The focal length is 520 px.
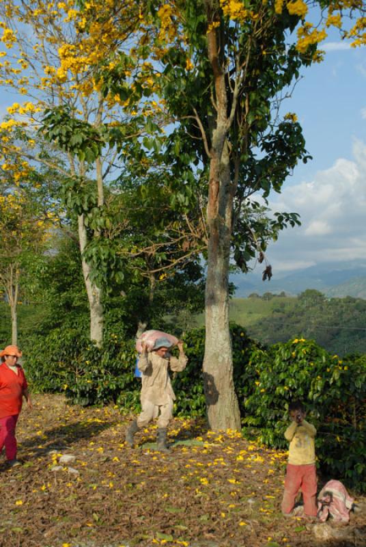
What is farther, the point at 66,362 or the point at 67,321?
the point at 67,321

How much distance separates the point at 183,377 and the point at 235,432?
1941 millimetres

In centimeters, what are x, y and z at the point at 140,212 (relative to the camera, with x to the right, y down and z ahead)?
(-126, -181, 1548)

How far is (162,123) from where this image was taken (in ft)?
35.8

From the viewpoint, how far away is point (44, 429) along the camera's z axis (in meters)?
10.1

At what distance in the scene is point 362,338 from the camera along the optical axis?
57.7 metres

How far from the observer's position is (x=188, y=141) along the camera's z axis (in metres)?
10.2

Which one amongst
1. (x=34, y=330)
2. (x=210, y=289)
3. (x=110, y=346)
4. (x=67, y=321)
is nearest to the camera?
(x=210, y=289)

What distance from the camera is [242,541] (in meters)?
5.14

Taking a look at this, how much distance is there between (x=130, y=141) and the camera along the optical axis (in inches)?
380

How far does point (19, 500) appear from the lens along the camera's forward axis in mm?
6027

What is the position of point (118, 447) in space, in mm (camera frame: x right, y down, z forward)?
(-1039, 2798, 8422)

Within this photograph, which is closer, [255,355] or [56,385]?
[255,355]

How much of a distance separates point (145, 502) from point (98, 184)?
9.55 m

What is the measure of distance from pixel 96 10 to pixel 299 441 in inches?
414

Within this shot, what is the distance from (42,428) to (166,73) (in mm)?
6997

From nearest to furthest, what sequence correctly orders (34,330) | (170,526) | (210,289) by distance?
(170,526), (210,289), (34,330)

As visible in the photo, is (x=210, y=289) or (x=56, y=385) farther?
(x=56, y=385)

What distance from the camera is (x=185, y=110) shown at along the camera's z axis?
9.95 meters

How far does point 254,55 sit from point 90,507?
7806 millimetres

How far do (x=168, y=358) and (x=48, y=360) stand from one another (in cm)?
584

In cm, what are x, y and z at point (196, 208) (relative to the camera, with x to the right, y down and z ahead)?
(30, -145, 1163)

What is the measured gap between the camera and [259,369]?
9.27 m
